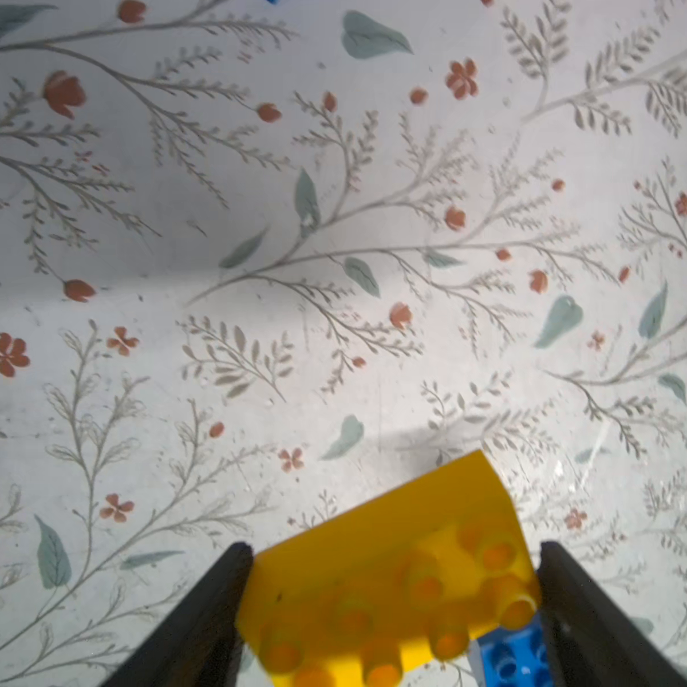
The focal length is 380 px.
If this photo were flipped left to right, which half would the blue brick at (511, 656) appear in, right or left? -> Left.
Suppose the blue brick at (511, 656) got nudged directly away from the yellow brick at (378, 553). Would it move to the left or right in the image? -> Right.
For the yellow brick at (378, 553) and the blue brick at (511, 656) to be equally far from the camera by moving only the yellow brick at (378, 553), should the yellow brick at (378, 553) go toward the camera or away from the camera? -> Away from the camera.
